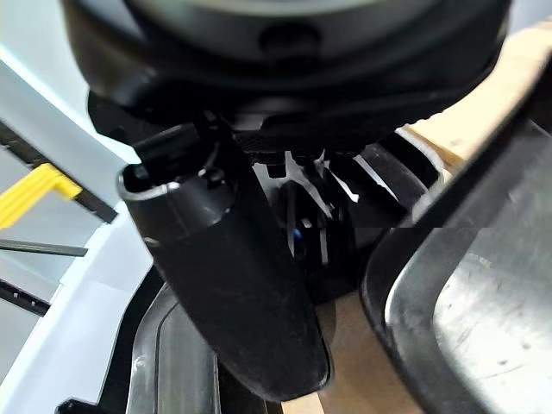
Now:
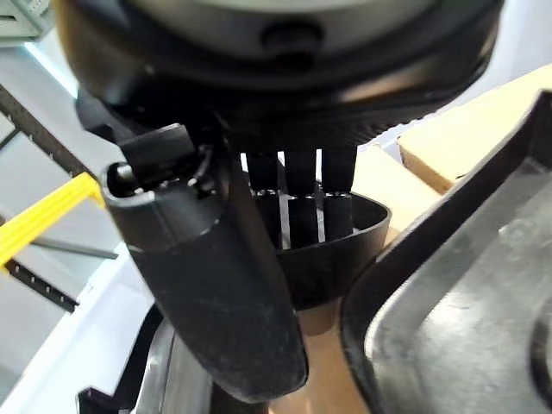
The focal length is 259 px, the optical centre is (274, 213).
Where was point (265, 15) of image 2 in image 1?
on the gripper
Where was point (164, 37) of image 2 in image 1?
on the gripper
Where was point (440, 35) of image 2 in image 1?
on the gripper
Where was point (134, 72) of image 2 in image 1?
on the gripper
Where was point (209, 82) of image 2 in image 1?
on the gripper
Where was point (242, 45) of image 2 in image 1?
on the gripper
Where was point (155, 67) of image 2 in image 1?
on the gripper
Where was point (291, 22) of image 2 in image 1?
on the gripper
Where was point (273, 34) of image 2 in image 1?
on the gripper
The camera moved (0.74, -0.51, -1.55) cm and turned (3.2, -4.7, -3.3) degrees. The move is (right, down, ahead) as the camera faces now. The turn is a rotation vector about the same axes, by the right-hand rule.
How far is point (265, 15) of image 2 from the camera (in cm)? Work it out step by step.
Same point in image 1: it moves with the camera, so can't triangulate
Depth by eye ≈ 4.2 cm
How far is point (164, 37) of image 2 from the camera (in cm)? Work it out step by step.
Same point in image 1: it moves with the camera, so can't triangulate
Depth by eye ≈ 4.3 cm
